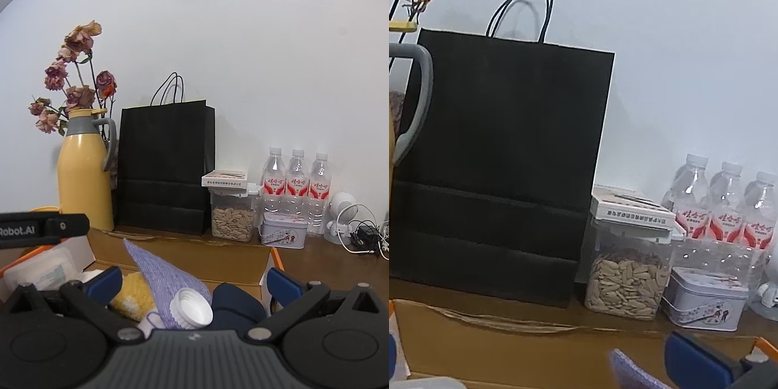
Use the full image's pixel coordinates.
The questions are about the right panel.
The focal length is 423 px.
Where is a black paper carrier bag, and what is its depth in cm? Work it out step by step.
Location: (501, 169)
Edge pixels: (476, 294), (515, 41)
Apparent size = √((515 − 476)² + (294 − 41)²) = 256 px
Real size ≈ 32.4 cm
Distance from the camera = focal length × real size / apparent size = 423 × 32.4 / 256 = 53.5 cm
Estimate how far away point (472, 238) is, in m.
0.527
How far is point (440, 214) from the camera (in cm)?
52.3
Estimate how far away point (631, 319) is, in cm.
53.0
